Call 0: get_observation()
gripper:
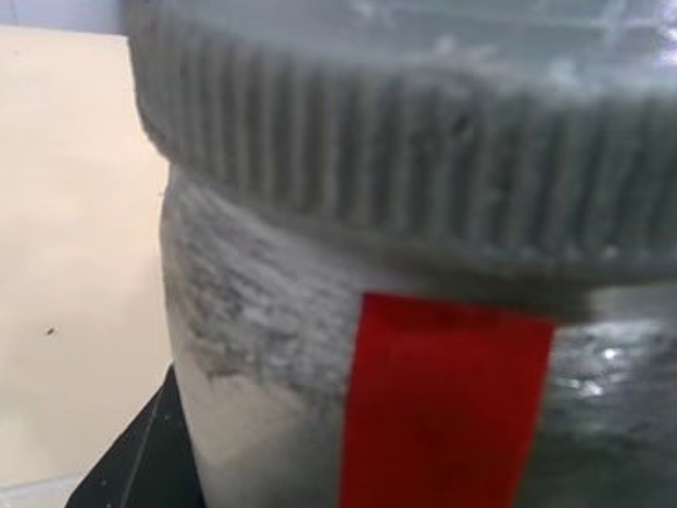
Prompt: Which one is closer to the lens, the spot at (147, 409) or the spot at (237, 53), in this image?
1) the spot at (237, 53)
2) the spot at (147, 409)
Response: 1

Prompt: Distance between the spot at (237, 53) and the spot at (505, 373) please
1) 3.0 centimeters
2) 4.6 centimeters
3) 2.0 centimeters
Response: 1

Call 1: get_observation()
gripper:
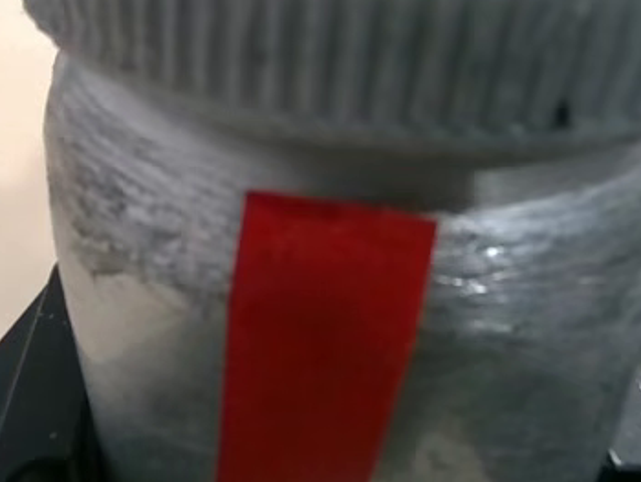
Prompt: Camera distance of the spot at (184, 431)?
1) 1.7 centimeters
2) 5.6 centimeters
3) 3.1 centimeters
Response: 2

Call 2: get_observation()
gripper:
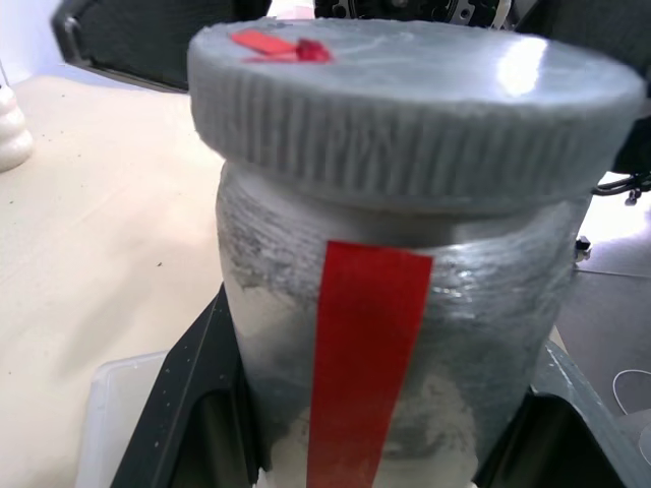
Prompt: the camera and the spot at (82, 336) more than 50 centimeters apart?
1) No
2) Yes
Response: 1

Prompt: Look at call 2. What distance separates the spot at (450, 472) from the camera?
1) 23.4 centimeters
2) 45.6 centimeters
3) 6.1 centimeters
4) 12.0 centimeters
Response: 3

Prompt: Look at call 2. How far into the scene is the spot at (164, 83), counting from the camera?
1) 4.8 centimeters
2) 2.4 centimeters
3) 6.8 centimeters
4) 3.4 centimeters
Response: 3

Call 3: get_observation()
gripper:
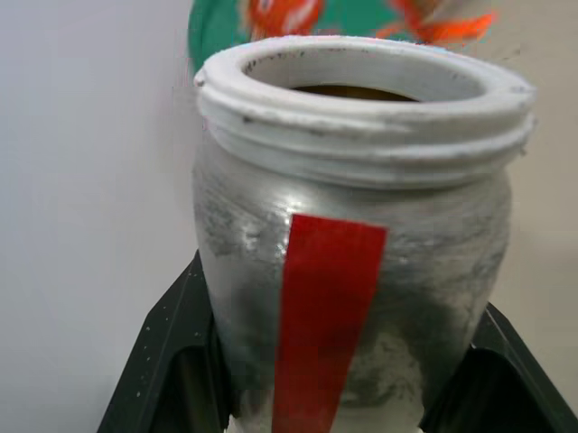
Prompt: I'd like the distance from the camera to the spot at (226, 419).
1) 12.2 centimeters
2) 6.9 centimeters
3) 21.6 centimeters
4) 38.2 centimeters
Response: 2

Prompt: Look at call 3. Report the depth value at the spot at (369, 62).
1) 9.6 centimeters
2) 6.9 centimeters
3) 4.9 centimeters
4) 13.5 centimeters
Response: 2

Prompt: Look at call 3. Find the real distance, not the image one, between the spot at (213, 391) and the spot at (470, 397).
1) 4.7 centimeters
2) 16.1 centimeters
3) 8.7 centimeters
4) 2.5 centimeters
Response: 1

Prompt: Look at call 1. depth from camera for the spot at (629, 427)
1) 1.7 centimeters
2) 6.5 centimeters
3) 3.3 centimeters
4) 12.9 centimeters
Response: 2

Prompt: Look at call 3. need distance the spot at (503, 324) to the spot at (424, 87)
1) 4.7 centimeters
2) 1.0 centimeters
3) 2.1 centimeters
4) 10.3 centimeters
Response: 1

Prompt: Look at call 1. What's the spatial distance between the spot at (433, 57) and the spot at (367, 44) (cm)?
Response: 0.5 centimeters

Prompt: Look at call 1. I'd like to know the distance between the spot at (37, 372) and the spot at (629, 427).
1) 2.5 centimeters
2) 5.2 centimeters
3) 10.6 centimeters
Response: 2

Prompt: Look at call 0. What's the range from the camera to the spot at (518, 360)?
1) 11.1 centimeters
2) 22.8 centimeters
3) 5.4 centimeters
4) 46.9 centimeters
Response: 3

